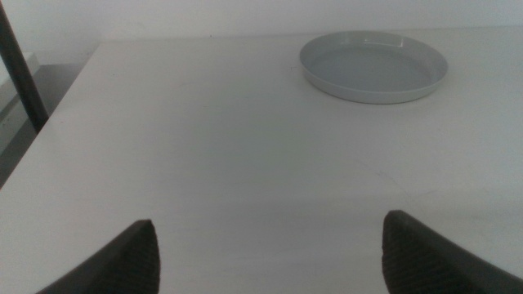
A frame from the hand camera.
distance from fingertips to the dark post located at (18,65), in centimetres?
Around 36.9 cm.
